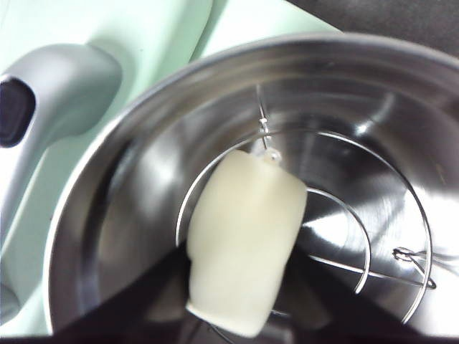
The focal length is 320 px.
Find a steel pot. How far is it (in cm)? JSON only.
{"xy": [136, 143], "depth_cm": 9.8}
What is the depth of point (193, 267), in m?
0.10
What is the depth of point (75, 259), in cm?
10.2
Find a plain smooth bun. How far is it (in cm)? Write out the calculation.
Position in the image: (244, 236)
Edge pixels: (189, 222), (289, 256)
Apparent size = sqrt((289 - 189)**2 + (256 - 222)**2) = 106 px
Actual size ~ 3.2 cm
Depth = focal length * actual size / apparent size = 320 * 3.2 / 106 = 9.7 cm
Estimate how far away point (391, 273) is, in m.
0.15
